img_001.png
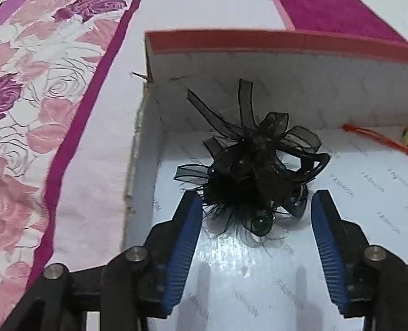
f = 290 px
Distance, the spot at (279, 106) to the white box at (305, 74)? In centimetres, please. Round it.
3 cm

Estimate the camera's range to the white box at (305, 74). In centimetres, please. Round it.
17 cm

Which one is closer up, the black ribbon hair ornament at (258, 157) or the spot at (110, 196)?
The black ribbon hair ornament at (258, 157)

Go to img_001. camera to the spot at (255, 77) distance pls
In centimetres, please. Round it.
17 cm

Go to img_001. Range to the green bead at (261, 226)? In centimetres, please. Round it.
16 cm

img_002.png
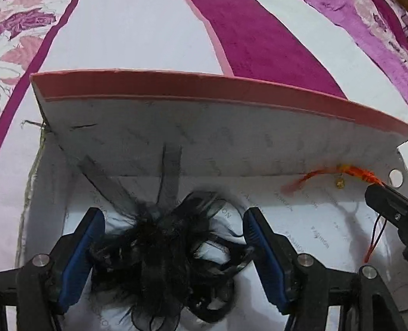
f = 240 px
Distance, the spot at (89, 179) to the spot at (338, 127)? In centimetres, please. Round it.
17 cm

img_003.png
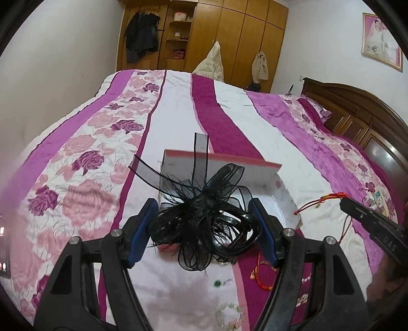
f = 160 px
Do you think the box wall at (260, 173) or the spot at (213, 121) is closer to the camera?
The box wall at (260, 173)

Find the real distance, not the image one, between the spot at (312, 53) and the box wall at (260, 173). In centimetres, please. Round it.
228 cm

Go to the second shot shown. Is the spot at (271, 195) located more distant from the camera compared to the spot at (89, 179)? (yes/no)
Yes

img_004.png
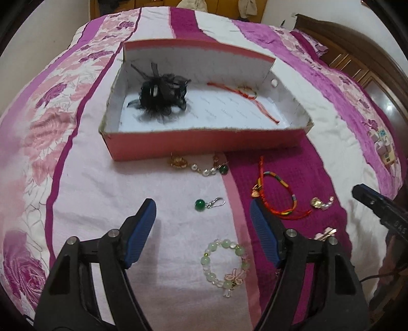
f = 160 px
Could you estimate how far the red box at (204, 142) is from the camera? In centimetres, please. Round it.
16 cm

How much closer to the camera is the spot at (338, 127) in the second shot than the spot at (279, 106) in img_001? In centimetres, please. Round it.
6 cm

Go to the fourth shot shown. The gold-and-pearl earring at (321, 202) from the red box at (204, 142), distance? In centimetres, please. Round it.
18 cm

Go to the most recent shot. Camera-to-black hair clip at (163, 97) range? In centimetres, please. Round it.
19 cm

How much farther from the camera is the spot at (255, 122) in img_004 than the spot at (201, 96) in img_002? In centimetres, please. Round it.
12 cm

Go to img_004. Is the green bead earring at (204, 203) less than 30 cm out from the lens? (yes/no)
Yes

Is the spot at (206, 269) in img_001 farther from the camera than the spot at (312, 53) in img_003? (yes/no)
No

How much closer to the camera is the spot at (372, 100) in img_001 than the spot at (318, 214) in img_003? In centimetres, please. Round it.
13 cm

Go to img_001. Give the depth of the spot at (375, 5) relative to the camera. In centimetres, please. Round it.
38 cm

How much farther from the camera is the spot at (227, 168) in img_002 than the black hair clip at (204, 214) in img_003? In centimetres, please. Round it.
8 cm

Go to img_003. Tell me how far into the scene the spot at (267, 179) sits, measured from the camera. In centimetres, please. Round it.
37 cm

